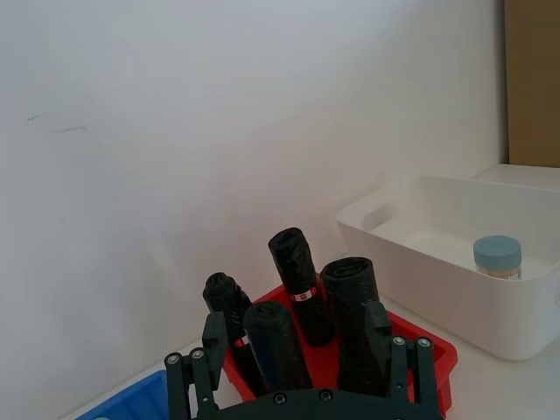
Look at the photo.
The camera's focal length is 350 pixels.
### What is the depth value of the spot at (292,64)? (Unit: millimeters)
540

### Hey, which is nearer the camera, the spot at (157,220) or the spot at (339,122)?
spot at (157,220)

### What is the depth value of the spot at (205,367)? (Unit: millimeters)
151

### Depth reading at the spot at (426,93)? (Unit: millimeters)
693

